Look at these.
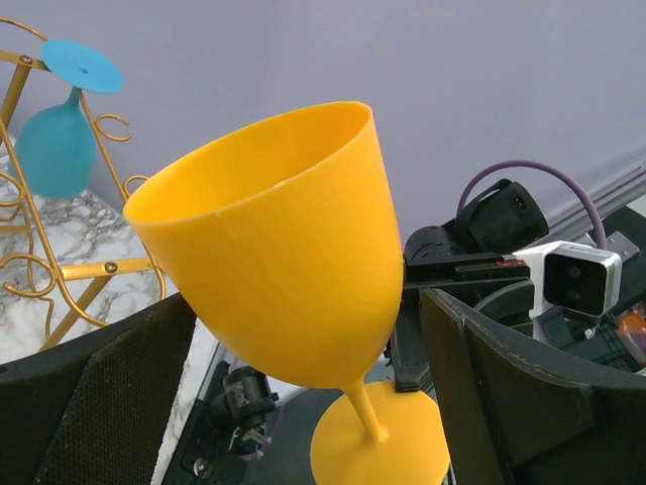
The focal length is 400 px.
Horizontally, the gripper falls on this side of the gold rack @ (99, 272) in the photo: right
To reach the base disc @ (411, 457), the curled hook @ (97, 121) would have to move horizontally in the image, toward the right.
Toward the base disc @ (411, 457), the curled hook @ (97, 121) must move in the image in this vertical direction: down.
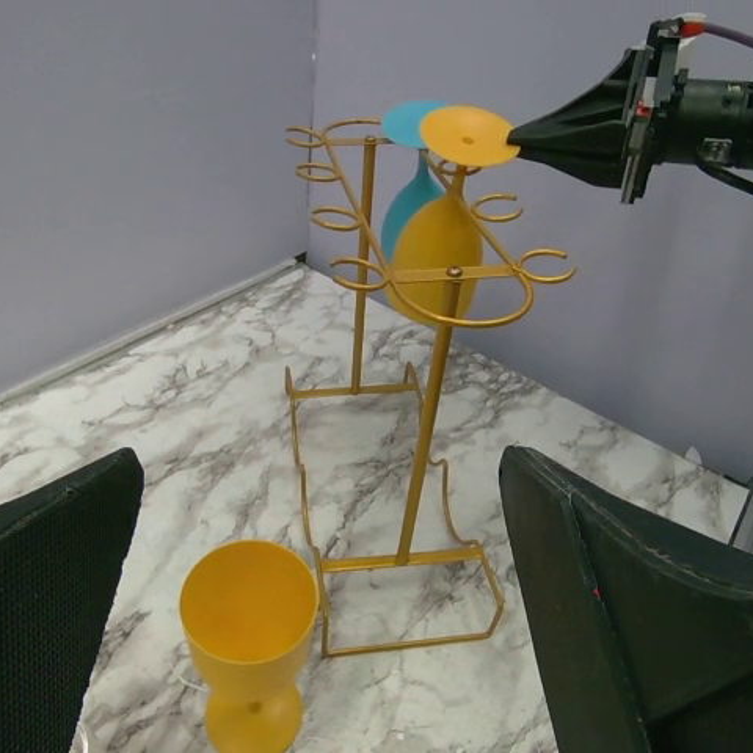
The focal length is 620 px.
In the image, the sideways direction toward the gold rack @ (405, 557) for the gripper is right.
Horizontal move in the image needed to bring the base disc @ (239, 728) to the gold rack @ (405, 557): right.
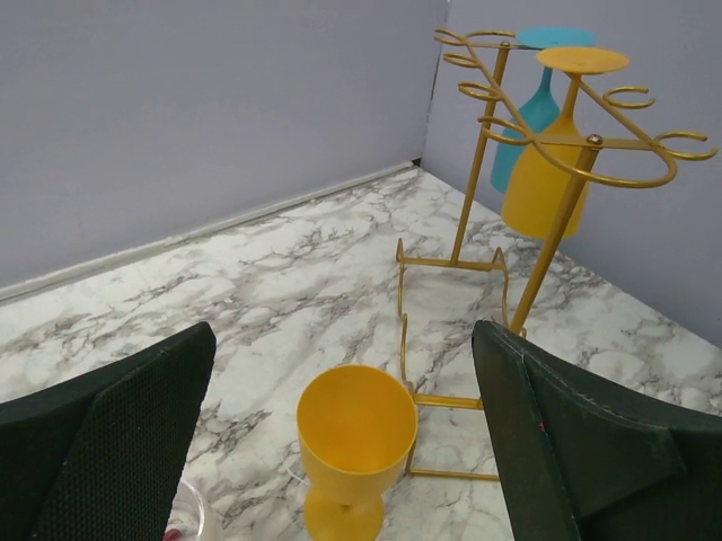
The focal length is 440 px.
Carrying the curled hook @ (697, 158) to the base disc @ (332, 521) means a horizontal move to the left in the frame.
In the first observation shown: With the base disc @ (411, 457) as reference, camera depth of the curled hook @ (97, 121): farther.
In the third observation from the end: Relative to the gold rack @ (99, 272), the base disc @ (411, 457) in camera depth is closer.
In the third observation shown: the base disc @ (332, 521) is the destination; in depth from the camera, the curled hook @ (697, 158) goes farther
